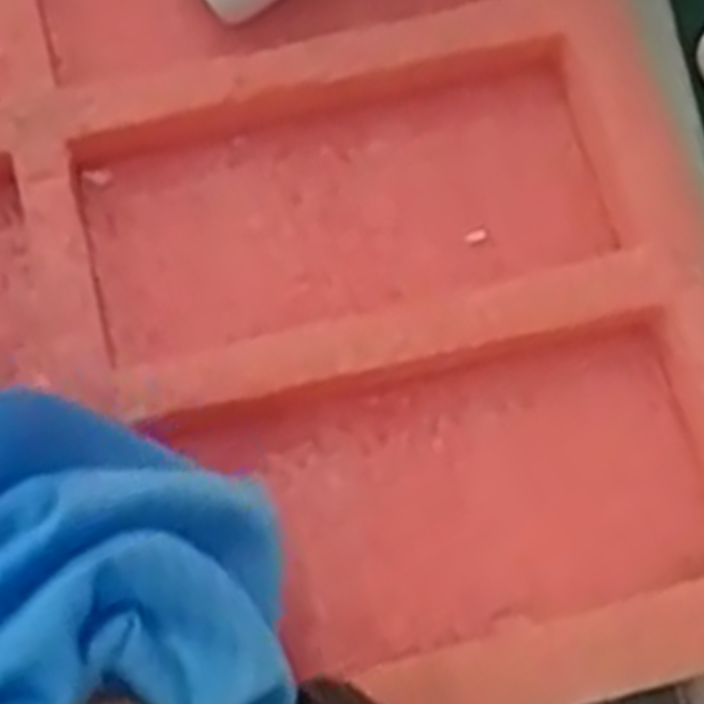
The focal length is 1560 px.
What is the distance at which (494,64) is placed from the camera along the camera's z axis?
1.411 ft

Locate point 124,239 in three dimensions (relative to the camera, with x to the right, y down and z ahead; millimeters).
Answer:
(-62, -31, 422)

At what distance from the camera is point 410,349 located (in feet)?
1.281

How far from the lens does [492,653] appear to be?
1.216 ft

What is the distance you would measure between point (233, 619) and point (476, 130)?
182 millimetres

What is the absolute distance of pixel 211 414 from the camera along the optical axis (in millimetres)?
387

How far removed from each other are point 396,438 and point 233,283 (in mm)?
58

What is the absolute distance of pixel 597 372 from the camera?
40.8 centimetres

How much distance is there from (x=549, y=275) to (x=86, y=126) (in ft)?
0.421

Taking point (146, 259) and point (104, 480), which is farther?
point (146, 259)

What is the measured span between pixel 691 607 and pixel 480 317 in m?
0.084

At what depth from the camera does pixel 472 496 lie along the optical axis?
15.74 inches

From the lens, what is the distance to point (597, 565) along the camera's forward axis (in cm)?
39.0

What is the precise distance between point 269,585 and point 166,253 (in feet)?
0.391

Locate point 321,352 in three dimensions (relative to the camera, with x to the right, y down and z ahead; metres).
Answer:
(-0.008, 0.000, 0.390)

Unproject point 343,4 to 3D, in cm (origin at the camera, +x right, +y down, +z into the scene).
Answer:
(-0.2, -9.8, 43.2)

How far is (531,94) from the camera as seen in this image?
1.420 feet

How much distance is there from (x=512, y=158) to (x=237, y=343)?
3.72 inches

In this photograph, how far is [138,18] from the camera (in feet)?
1.424
